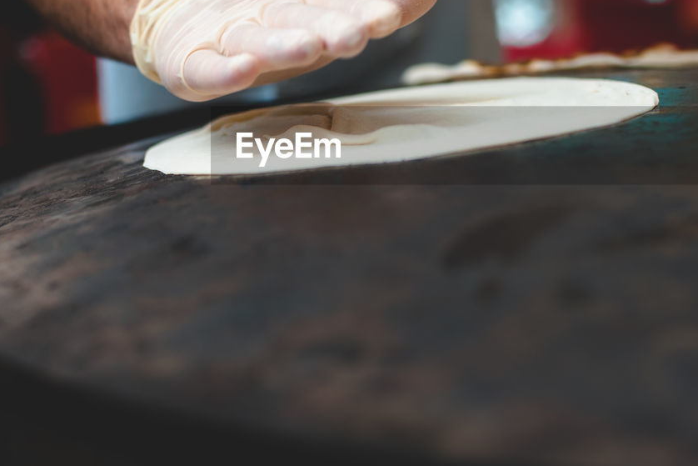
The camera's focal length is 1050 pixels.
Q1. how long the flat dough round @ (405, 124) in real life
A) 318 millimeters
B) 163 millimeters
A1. A)

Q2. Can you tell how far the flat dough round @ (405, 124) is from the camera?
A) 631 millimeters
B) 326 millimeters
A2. A)

